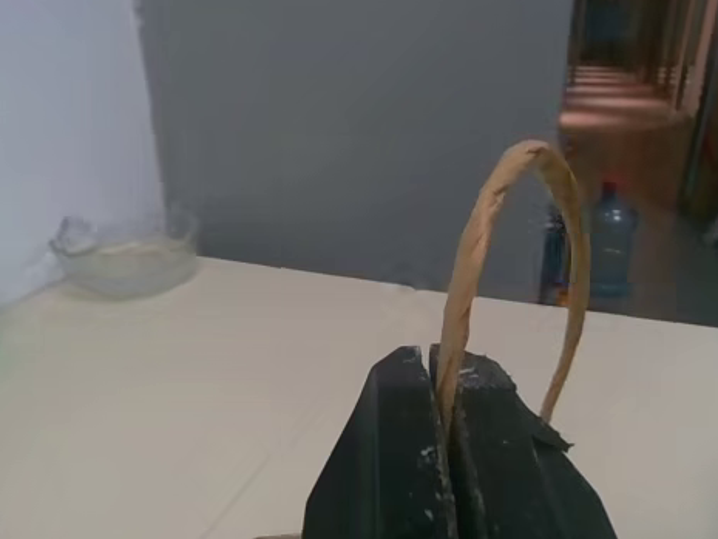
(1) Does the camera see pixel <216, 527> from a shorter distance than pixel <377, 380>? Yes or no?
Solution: no
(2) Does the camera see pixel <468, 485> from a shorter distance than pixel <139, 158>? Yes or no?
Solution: yes
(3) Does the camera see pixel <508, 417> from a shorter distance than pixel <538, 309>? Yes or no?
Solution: yes
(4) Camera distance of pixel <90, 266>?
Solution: approximately 67.2 cm
